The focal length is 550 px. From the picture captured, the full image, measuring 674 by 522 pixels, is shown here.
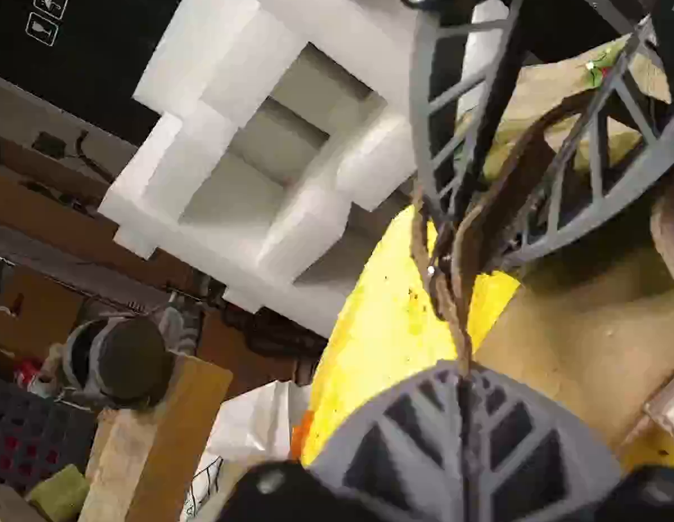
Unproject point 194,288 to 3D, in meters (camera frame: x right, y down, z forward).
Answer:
(-0.542, 0.106, 2.189)

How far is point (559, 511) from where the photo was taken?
6.6cm

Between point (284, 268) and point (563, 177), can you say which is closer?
point (563, 177)

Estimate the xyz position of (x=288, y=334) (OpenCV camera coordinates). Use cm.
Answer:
(-17.8, 26.3, 202.3)

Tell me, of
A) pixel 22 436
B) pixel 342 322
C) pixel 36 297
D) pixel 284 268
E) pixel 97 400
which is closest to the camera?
pixel 97 400

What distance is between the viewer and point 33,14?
121.6 centimetres

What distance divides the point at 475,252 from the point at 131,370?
0.723ft

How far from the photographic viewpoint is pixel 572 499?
0.223 feet

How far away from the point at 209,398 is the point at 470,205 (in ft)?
0.801

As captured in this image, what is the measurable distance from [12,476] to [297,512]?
0.686 m

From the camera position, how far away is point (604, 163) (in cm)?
11.2

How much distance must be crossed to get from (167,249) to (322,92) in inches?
17.71

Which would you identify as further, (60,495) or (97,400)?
(60,495)

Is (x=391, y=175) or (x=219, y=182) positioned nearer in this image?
(x=391, y=175)

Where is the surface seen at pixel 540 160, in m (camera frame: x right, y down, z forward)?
(0.050, -0.025, 0.130)

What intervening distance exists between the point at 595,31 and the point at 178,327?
1516 millimetres

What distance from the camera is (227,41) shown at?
85.5 centimetres

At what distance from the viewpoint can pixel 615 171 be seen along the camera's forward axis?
114 millimetres

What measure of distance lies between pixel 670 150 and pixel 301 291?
1139 millimetres

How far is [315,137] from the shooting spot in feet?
4.045

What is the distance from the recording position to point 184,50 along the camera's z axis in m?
1.083

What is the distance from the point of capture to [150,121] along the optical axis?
1.403 meters

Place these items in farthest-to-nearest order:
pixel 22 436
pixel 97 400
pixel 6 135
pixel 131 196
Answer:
pixel 6 135, pixel 131 196, pixel 22 436, pixel 97 400
